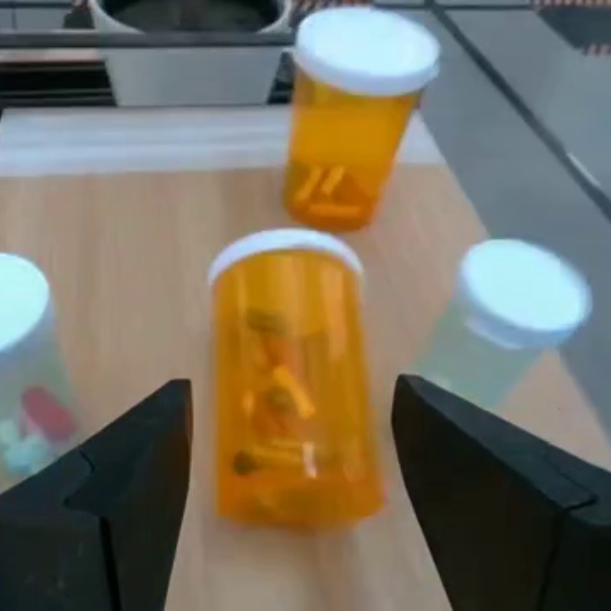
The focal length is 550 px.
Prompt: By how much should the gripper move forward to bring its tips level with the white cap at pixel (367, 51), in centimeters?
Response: 9.1 centimeters

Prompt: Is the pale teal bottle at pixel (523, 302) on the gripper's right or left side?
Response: right

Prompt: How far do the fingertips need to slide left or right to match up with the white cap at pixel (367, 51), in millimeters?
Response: right by 28 millimeters

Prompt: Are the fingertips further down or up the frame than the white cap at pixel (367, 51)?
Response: down

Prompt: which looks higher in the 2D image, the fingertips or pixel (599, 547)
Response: the fingertips

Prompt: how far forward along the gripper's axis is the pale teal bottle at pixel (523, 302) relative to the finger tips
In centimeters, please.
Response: 0.9 centimeters

